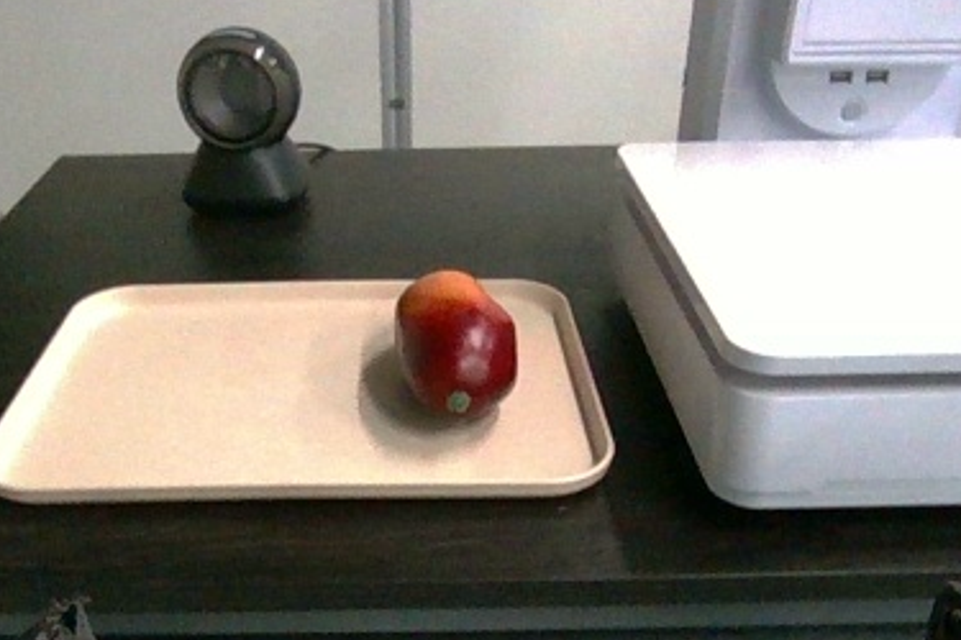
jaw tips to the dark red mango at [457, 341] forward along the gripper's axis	37cm
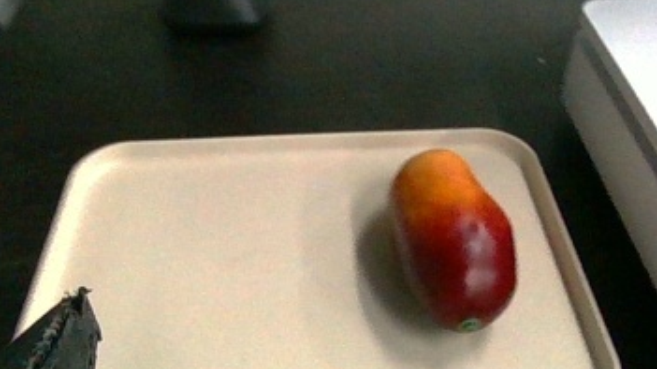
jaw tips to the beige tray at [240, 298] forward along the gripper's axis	24cm
